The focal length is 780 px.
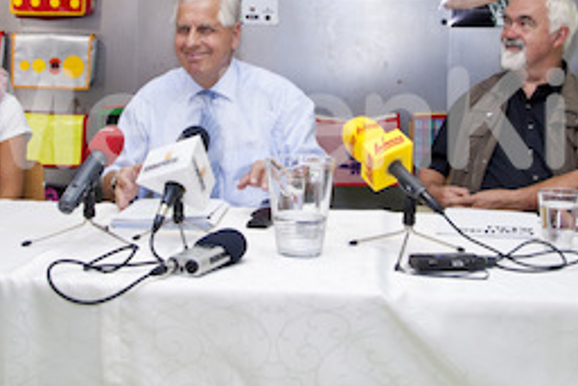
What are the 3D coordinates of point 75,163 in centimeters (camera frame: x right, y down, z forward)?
(-99, -14, 361)

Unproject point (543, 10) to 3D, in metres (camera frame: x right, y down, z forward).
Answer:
(0.87, -0.63, 2.62)

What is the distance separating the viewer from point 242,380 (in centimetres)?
123

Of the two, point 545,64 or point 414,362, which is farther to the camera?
point 545,64

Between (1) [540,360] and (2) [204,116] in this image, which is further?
(2) [204,116]

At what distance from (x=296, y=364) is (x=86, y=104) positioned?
2.69 meters

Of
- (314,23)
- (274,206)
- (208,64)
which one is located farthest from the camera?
(314,23)

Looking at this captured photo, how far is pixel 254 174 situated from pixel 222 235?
2.07ft

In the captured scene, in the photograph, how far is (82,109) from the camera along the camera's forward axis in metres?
3.63

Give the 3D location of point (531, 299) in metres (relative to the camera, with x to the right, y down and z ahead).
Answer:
(0.37, 0.16, 1.19)

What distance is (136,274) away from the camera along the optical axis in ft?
4.27

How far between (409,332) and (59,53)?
9.17 ft

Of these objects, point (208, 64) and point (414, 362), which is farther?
point (208, 64)

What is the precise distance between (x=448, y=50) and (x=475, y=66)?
0.14m

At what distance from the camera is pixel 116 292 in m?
1.23

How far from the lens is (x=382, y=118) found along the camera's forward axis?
137 inches

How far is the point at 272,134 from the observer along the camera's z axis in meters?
2.44

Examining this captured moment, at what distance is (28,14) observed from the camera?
3545 millimetres

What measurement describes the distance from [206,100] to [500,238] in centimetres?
115

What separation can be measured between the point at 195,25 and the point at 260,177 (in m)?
0.58

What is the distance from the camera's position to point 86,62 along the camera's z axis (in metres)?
3.51

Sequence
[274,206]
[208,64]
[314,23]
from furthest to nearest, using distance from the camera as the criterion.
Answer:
[314,23], [208,64], [274,206]

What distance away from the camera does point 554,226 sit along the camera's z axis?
1.56m
